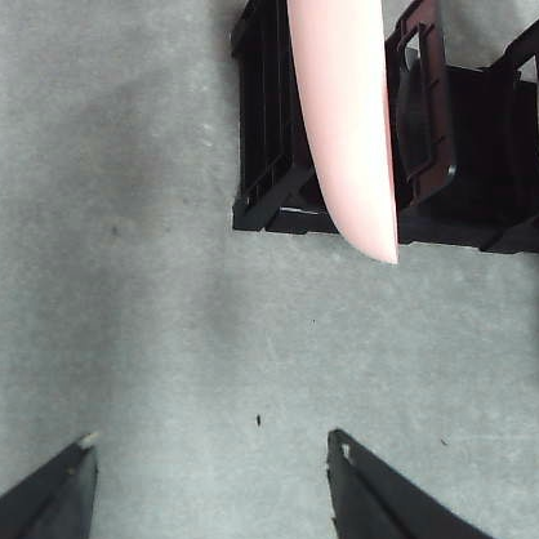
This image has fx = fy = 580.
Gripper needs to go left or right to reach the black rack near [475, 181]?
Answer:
right
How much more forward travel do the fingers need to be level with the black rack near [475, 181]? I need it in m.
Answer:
0.253 m
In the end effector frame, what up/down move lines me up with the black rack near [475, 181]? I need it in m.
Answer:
up: 0.020 m
